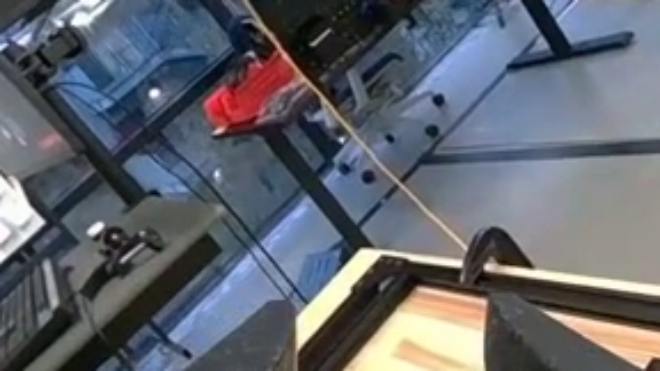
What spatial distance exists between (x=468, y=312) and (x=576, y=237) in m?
1.676

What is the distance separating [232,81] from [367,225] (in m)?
0.921

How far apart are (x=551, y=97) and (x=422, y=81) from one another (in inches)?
39.16

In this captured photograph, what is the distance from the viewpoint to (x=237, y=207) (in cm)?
373.8

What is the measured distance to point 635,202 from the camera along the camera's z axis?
223.8 centimetres

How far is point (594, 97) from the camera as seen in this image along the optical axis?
2.981m

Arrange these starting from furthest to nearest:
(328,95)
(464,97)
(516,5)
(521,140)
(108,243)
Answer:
1. (516,5)
2. (464,97)
3. (521,140)
4. (328,95)
5. (108,243)

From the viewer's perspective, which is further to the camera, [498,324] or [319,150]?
[319,150]

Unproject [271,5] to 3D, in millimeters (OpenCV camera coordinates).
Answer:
(-187, -575, 2384)

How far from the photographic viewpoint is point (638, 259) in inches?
79.47

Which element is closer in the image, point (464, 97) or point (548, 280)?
point (548, 280)

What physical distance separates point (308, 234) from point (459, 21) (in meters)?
1.611

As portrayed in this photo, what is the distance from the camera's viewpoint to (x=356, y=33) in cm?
252.4

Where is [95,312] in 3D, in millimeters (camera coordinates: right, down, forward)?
(-341, 185, 1067)

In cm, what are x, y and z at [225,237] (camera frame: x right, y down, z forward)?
(-15.7, 7.8, 111.3)

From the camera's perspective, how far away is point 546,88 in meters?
3.340

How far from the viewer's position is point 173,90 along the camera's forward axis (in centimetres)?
363.7

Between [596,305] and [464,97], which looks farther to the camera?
[464,97]

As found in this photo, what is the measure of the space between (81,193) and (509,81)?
2.129m

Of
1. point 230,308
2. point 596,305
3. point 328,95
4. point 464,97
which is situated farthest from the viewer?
point 464,97

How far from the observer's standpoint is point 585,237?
225.8 centimetres

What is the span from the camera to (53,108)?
40.71 inches

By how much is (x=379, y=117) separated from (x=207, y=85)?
875mm
